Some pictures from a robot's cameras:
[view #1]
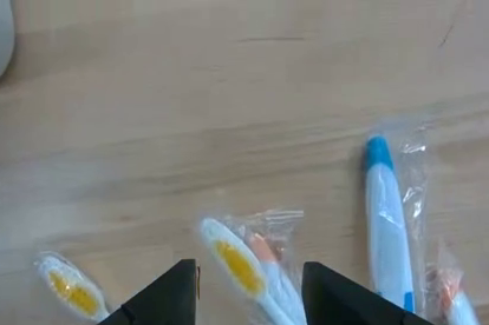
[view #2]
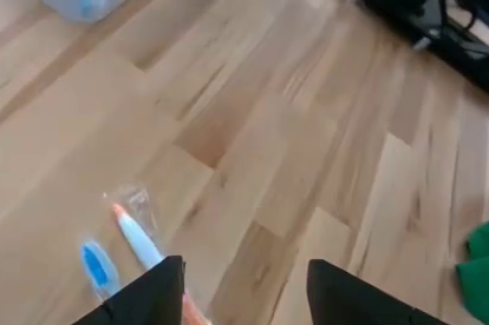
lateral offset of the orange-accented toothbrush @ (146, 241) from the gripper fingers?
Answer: 5.4 cm to the left
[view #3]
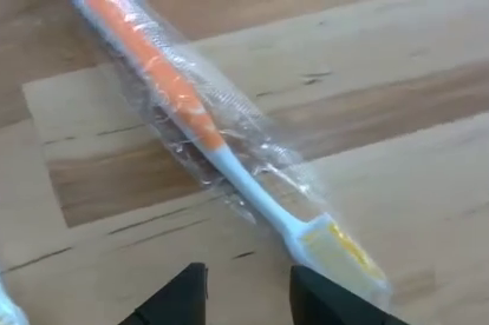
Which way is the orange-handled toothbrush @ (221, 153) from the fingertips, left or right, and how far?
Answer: 0.7 cm to the left
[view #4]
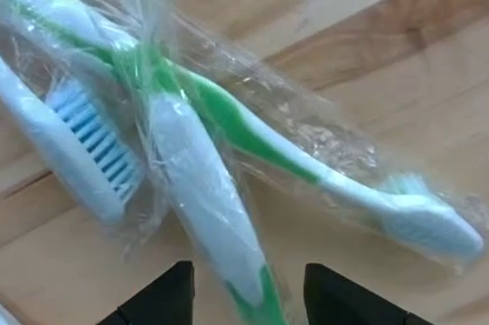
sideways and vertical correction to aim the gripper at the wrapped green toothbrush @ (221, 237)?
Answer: 0.8 cm to the left / 1.9 cm up
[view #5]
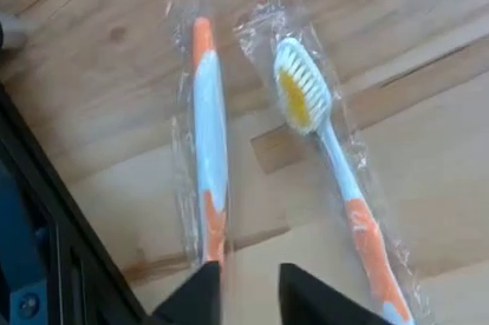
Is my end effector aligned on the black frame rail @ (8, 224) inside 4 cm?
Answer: no
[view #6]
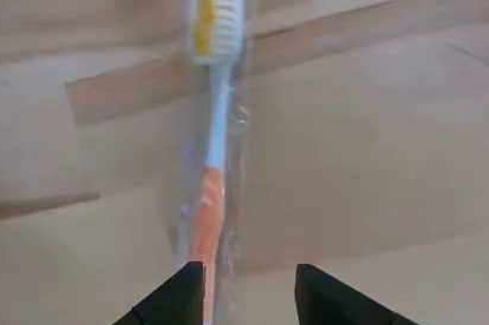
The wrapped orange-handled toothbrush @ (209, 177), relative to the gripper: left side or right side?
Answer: left
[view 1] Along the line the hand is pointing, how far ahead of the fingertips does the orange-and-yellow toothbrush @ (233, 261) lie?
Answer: roughly 4.2 cm
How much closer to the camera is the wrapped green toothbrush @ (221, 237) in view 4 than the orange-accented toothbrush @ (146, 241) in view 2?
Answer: 16.1 cm
